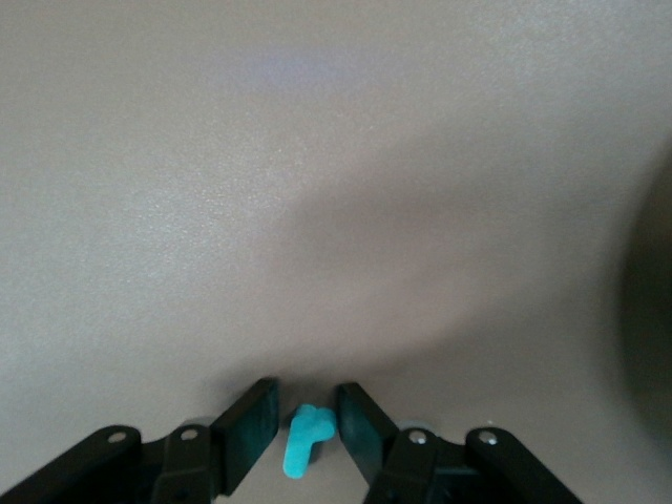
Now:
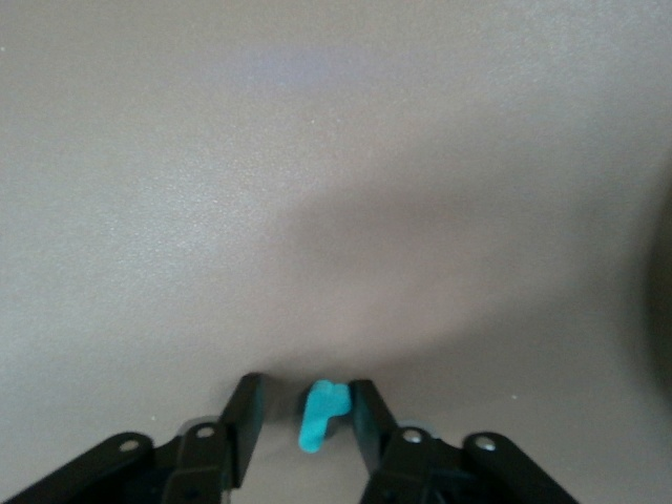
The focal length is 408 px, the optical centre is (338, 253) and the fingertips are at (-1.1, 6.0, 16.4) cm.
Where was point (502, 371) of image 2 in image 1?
[487, 373]
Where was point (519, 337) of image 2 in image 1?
[503, 339]
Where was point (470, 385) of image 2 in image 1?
[457, 391]
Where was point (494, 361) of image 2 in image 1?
[479, 364]
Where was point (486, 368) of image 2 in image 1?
[472, 371]
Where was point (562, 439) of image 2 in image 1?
[544, 442]
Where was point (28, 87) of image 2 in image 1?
out of view
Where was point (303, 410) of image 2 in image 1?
[287, 434]
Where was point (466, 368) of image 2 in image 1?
[453, 373]
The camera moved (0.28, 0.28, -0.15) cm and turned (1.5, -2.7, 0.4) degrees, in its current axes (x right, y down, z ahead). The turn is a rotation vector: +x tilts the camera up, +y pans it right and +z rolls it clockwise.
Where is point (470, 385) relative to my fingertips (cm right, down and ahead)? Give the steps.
In image 1: (457, 391)
Lens distortion: small, but the shift is too small to rely on once the turn is undone
Depth ≈ 15.0 cm
Right of the camera = (x - centre x) · depth / focal length = (470 - 338) · 15.0 / 408 = 4.9 cm
Down from the camera = (y - centre y) · depth / focal length = (385 - 253) · 15.0 / 408 = 4.9 cm
From the fingertips = (right, down, depth) - fingertips = (4.9, 4.9, 15.0) - (-1.1, 6.0, 16.4) = (6.0, -1.1, -1.4) cm
If I closed now, would that point be between the fingertips? no
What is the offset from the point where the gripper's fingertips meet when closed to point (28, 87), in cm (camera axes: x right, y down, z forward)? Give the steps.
In image 1: out of view, so can't triangulate
Depth ≈ 15.0 cm
Right of the camera = (x - centre x) · depth / focal length = (28 - 338) · 15.0 / 408 = -11.4 cm
Down from the camera = (y - centre y) · depth / focal length = (87 - 253) · 15.0 / 408 = -6.1 cm
From the fingertips = (right, down, depth) - fingertips = (-11.4, -6.1, 15.0) - (-1.1, 6.0, 16.4) = (-10.3, -12.1, -1.4) cm
If I closed now, would that point be between the fingertips? no
